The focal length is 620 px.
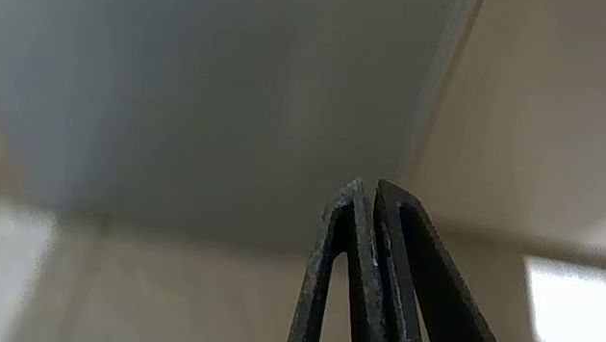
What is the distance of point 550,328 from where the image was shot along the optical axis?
1.129 m

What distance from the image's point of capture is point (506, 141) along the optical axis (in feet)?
3.357

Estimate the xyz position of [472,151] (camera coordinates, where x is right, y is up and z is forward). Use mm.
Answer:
(288, 31, 1055)

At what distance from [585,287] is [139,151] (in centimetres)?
87.1

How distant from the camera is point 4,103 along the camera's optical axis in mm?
941

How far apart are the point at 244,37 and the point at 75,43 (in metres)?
0.228

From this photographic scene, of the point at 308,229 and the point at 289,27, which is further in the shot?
the point at 308,229

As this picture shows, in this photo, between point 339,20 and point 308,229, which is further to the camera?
point 308,229

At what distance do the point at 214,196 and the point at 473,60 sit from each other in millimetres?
460

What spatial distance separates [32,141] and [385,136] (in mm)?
551

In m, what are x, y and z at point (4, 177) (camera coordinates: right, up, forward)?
(-0.563, -0.014, 1.205)

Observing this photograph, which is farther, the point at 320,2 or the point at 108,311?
the point at 108,311

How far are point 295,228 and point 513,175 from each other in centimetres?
38.9

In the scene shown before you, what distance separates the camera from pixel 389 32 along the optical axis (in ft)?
2.508

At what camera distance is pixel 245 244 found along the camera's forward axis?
45.39 inches

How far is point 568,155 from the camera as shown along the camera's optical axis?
40.58 inches

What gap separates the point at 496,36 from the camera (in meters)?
0.878

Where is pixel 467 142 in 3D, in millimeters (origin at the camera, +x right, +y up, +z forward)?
(276, 47, 1041)

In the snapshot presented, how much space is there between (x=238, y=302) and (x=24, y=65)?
1.666ft

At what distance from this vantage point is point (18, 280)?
42.23 inches

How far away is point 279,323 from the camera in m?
1.069
